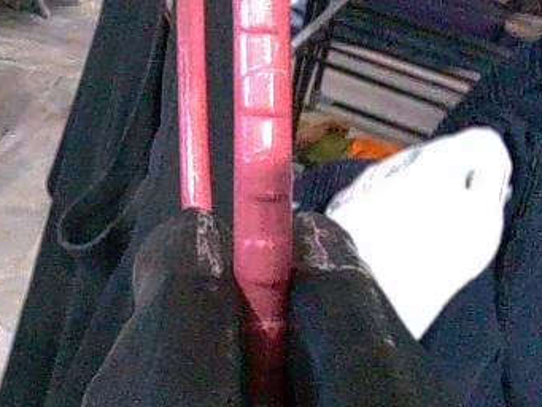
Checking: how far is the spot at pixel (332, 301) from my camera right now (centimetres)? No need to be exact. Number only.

7

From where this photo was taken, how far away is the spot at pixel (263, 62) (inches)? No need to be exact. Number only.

3

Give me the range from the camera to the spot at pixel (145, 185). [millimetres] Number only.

392

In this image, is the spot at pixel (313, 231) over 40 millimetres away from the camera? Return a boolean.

true

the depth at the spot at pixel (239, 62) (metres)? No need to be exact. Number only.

0.07

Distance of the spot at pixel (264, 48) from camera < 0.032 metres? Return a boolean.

false

